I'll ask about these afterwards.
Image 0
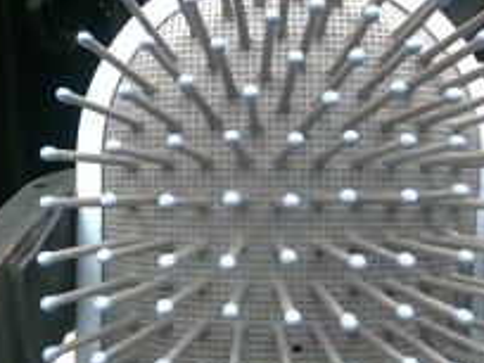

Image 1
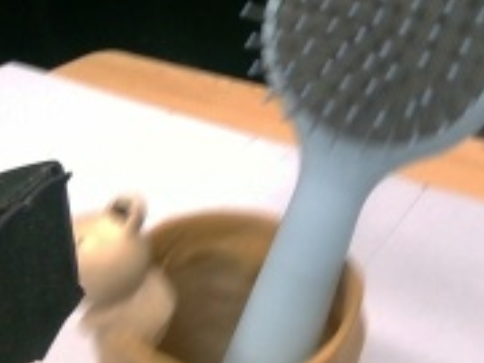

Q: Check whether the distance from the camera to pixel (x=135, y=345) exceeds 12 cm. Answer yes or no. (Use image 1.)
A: Yes.
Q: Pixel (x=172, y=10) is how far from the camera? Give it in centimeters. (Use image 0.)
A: 9.5
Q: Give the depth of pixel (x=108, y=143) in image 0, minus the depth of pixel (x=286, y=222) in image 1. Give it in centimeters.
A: -8.0
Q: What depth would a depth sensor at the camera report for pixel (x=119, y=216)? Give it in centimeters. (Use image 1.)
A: 15.9
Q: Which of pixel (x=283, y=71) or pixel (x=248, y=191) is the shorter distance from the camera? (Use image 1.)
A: pixel (x=283, y=71)
